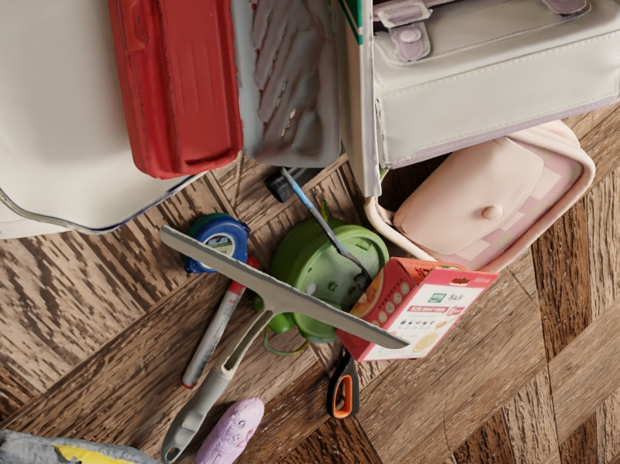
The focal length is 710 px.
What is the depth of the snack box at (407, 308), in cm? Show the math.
Edge pixels: (336, 332), (497, 273)
Real span ~ 16.8 cm
Span in pixels = sqrt((497 - 336)**2 + (332 - 273)**2) = 171 px
Distance = focal length * real span / span in pixels = 710 * 16.8 / 171 = 69.8 cm
